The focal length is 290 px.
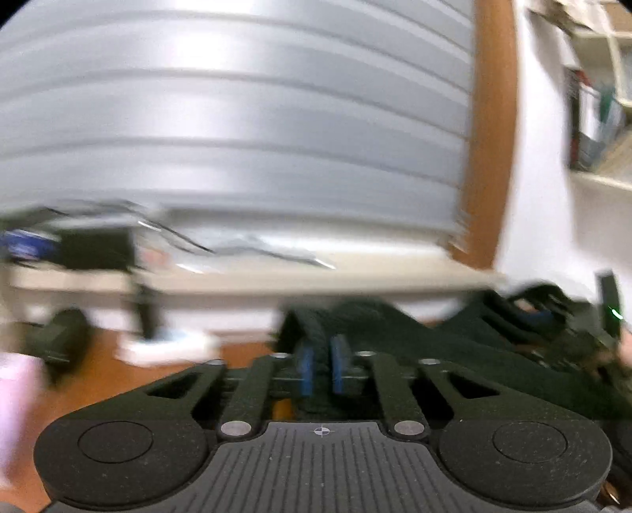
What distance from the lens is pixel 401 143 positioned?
0.537 meters

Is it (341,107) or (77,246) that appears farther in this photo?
(341,107)

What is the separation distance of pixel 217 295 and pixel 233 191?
0.167 meters

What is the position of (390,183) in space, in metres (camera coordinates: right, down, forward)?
(0.133, -0.166, 0.558)

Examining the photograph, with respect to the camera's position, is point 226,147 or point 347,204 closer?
point 226,147

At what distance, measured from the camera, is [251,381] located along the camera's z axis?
0.266ft

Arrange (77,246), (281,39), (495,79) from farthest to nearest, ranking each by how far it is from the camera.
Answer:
(495,79), (281,39), (77,246)

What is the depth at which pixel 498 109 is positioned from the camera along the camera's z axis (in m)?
0.517

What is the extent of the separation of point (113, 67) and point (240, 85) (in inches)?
9.11

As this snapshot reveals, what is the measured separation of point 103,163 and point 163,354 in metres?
0.315

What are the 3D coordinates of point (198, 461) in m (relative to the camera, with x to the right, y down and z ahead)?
(-0.024, 0.038, 0.045)

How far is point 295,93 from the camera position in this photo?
433 millimetres

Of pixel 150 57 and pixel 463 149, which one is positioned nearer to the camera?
pixel 150 57

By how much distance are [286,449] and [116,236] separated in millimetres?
384

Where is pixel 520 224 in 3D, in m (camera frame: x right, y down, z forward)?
(0.545, -0.119, 0.680)

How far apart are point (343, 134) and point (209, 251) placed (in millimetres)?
301

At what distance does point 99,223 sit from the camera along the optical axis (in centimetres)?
31.2

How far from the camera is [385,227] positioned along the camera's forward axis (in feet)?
1.988

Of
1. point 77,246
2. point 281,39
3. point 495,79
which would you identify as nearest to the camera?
point 77,246

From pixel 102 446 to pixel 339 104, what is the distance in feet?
1.770

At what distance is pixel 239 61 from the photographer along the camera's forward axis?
1.249 feet

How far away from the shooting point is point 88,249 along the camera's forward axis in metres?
0.307

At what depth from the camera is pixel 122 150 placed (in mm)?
363
